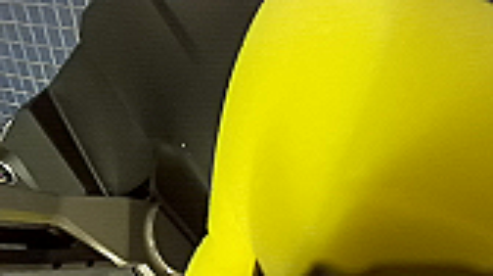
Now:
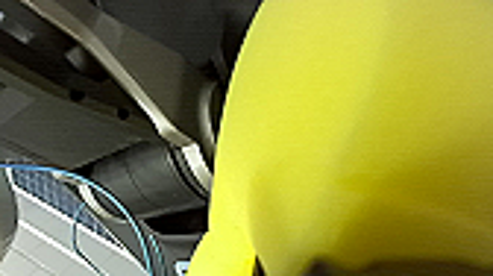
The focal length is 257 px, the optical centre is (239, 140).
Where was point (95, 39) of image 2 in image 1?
[62, 220]
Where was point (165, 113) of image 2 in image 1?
[120, 251]
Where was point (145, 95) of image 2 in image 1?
[103, 244]
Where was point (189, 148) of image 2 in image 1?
[143, 266]
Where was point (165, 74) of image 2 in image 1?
[116, 221]
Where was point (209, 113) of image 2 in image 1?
[153, 236]
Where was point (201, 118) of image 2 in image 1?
[147, 243]
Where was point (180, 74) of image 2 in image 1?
[127, 215]
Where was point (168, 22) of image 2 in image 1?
[123, 140]
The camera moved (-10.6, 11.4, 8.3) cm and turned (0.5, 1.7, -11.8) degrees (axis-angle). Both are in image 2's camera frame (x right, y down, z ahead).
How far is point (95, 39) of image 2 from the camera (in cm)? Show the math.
Match in image 1: (62, 220)
Lens distortion: small
With the camera's turn undone = (62, 220) rotated by (-0.5, -1.7, 11.8) degrees = (37, 185)
Shift in y = 185 − 39 = 146 px
Pixels from centre = 185 − 140 = 45 px
Depth = (focal length × move down − pixels from centre × move ahead) ÷ shift = (257 × 11.4 − 45 × 8.3) ÷ 146 = (2929.8 − 373.5) ÷ 146 = 2556.3 ÷ 146 = 17.5 cm
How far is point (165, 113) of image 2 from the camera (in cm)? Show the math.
Match in image 1: (120, 251)
Lens distortion: small
With the camera's turn undone = (120, 251) rotated by (-0.5, -1.7, 11.8) degrees = (89, 227)
Shift in y = 227 − 113 = 114 px
Pixels from centre = 227 − 140 = 87 px
Depth = (focal length × move down − pixels from centre × move ahead) ÷ shift = (257 × 11.4 − 87 × 8.3) ÷ 114 = (2929.8 − 722.1) ÷ 114 = 2207.7 ÷ 114 = 19.4 cm
